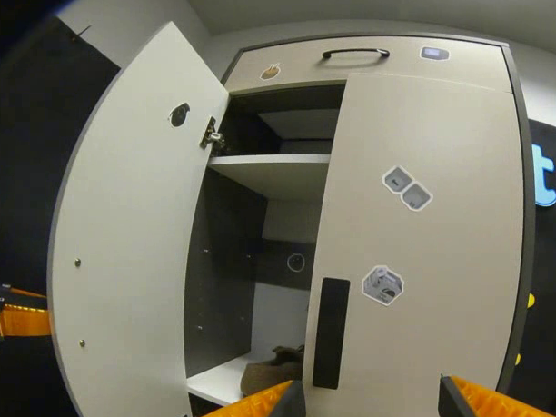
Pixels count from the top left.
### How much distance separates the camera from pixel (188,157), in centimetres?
48.5 cm

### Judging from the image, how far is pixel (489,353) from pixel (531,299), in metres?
0.688 m

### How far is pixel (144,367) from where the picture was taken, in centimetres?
35.8 cm

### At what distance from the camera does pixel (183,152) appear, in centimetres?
47.1 cm

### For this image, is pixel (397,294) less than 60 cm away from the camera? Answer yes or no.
yes

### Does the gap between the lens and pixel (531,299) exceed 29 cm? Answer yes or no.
yes

